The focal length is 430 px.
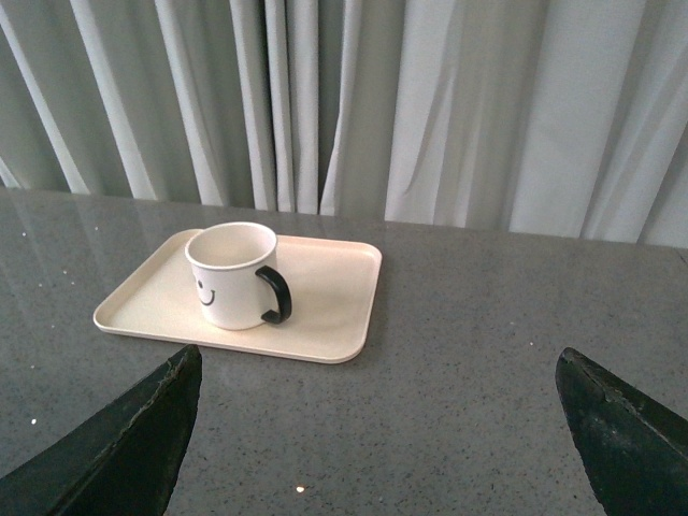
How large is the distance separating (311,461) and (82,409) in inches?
8.47

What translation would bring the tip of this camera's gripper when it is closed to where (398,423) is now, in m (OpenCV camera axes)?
(0.038, 0.114, 0.264)

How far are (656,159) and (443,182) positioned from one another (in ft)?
0.860

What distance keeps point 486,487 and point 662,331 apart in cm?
29.6

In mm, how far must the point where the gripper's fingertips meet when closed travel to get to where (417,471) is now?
270

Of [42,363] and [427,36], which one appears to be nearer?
[42,363]

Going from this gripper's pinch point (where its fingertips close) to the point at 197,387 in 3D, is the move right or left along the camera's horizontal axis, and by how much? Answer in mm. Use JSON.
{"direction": "left", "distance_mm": 41}

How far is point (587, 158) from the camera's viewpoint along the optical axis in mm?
550

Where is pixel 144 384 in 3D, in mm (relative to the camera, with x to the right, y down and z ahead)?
(-38, 23, 82)

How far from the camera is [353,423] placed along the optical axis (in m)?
0.365

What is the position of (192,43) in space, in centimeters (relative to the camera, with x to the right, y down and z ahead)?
(-21.4, -31.0, 60.0)

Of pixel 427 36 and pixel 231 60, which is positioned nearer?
pixel 427 36

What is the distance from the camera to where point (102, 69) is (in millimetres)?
636

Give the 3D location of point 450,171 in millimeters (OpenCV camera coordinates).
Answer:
(152, -131, 612)

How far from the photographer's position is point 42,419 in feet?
1.215

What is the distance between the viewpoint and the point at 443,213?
658 mm

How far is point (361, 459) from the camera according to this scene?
336 millimetres

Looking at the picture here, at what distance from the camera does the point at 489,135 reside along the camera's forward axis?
587mm

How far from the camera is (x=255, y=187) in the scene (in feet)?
2.329

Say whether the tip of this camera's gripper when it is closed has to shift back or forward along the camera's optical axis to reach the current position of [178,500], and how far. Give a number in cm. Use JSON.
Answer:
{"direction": "forward", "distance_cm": 20.9}

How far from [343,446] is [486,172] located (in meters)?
0.442

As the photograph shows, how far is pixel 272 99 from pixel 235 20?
0.353ft

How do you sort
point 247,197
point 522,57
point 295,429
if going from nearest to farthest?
point 295,429, point 522,57, point 247,197

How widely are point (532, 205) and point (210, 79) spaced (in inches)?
20.17

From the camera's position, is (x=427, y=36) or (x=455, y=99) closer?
(x=427, y=36)

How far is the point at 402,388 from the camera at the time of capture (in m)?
0.397

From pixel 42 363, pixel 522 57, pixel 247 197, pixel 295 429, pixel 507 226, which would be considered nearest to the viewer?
pixel 295 429
